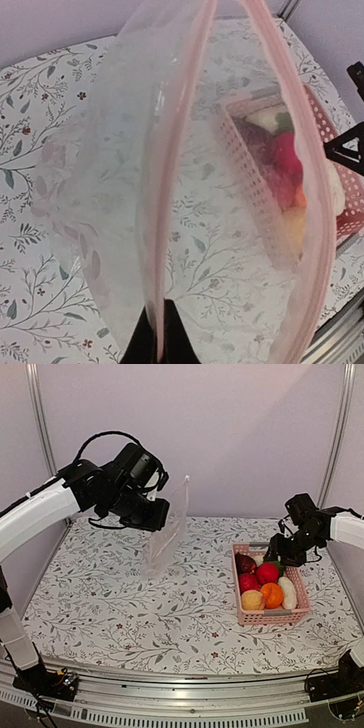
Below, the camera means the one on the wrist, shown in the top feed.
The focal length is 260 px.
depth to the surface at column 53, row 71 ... 424 mm.
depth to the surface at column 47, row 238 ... 344 mm.
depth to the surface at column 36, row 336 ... 297 mm.
